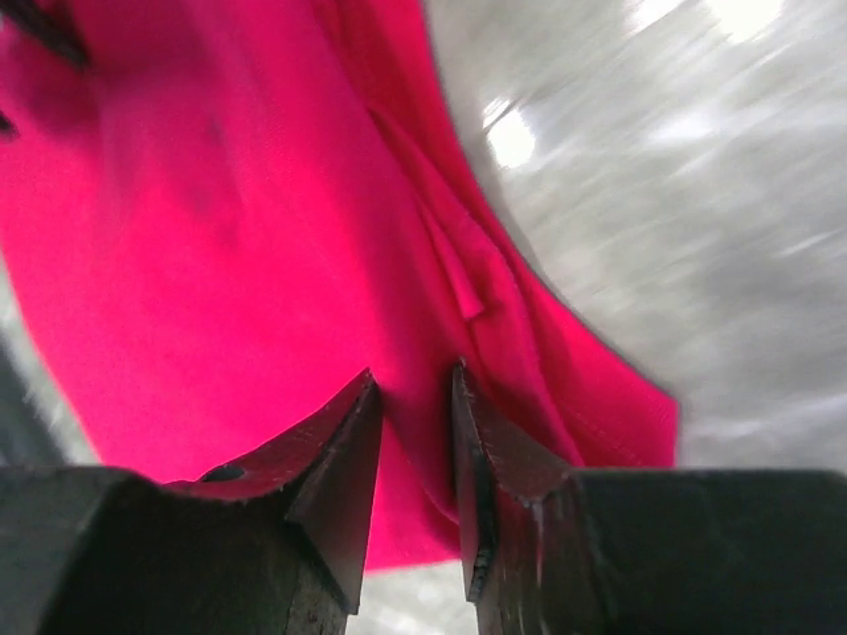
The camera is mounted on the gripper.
How far left or right should I steer the arm to line up with the cloth at 248,218? Use a full sentence. Answer: The off-center distance of the cloth at 248,218 from the gripper centerline is 0.058 m left.
Depth estimate for the cloth at 248,218, please. Use a full sentence. Answer: The photo places the cloth at 248,218 at a depth of 0.174 m.
